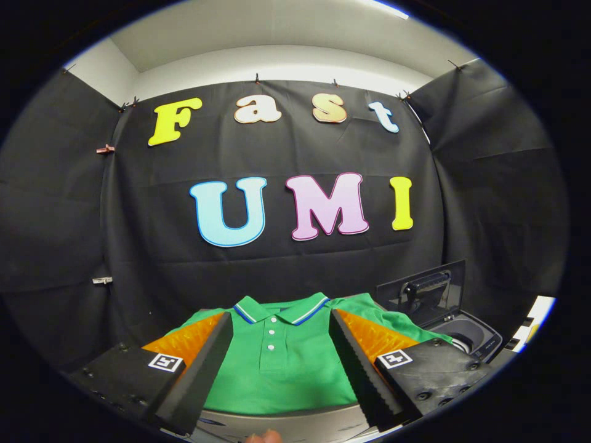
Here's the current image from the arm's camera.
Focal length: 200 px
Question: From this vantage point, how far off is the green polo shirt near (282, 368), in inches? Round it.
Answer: It's 7 in away.

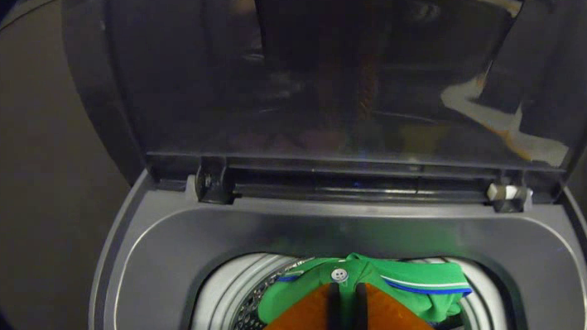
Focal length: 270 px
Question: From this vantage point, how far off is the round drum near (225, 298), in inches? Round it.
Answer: It's 8 in away.

